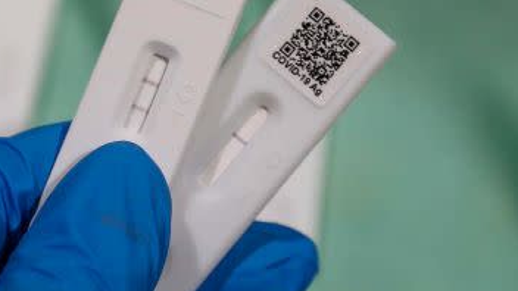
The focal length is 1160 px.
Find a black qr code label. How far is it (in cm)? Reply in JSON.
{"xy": [315, 52], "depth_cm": 18.6}
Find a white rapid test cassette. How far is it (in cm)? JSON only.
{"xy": [262, 128], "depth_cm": 19.1}
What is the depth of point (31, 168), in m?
0.207
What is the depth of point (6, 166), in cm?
20.4
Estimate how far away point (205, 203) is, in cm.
19.5
